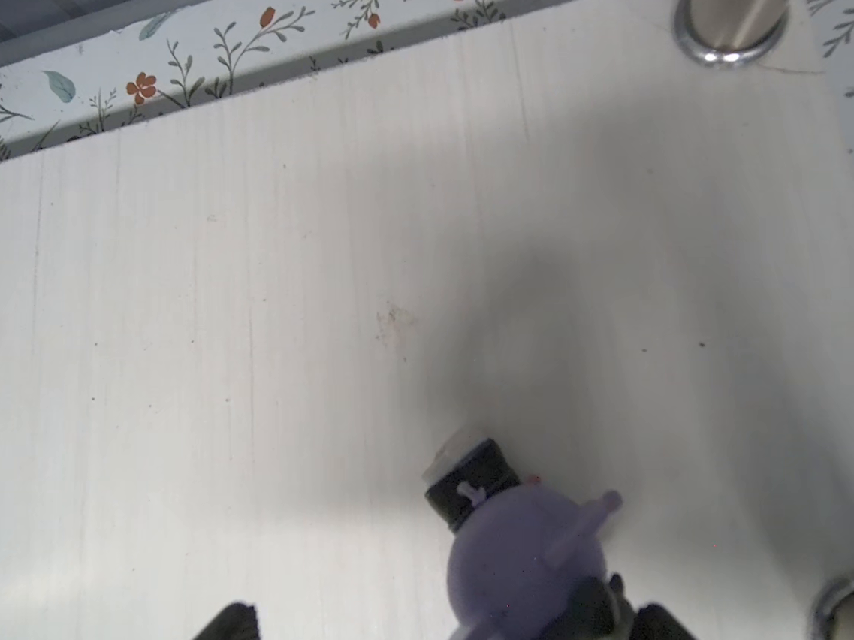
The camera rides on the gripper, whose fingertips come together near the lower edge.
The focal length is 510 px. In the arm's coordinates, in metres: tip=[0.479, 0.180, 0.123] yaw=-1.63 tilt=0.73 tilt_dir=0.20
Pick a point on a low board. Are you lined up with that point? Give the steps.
Low board: pixel (156, 385)
Going straight down, the gripper lands at: (451, 615)
Error right in the picture: about -0.106 m
Error up in the picture: about 0.054 m
Picture right, in the arm's axes = (cos(yaw), sin(yaw)) = (cos(-1.63), sin(-1.63)) = (-0.059, -0.998)
Picture up, in the arm's axes = (-sin(yaw), cos(yaw)) = (0.998, -0.059)
Move = error right * picture right + error up * picture up = -0.106 * (-0.059, -0.998) + 0.054 * (0.998, -0.059) = (0.060, 0.103) m
New position = tip + move = (0.479, 0.180) + (0.060, 0.103) = (0.539, 0.283) m
Distance to move = sqrt(0.060^2 + 0.103^2) = 0.119 m
Lined up (within 0.02 m)? 0.119 >= 0.02, so no
